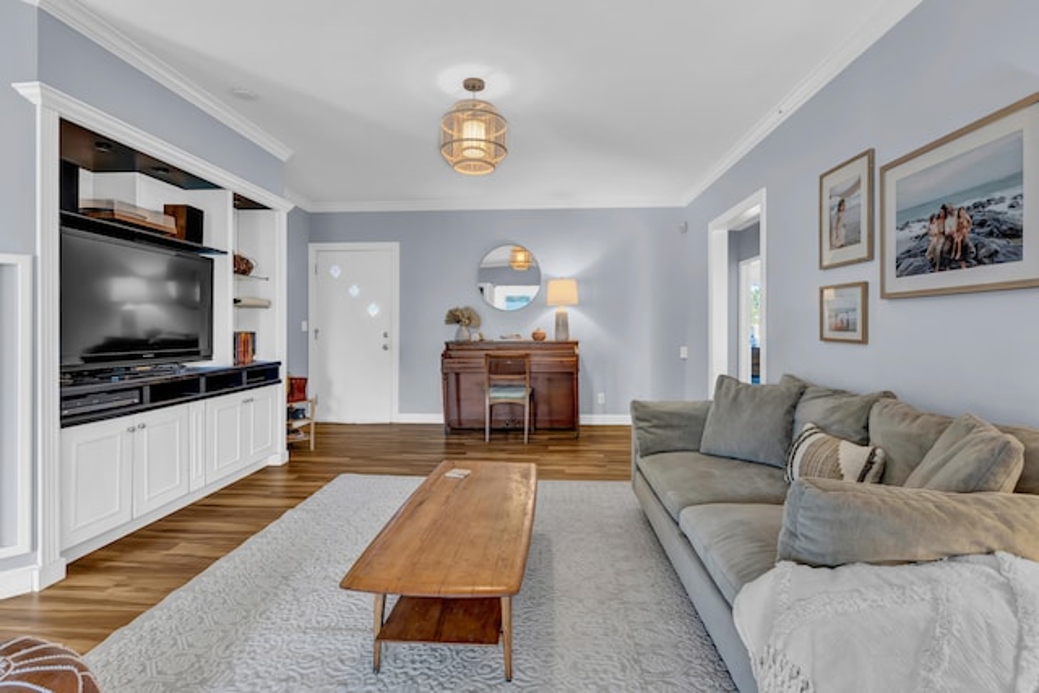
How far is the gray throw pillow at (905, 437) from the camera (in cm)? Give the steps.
Edge pixels: (899, 399), (899, 486)
Actual span ≈ 29.7 cm
Span in pixels = 486 − 399 = 87 px
Focal length ≈ 510 px
Distance = focal length × actual span ÷ span in pixels = 510 × 29.7 ÷ 87 = 174.1 cm
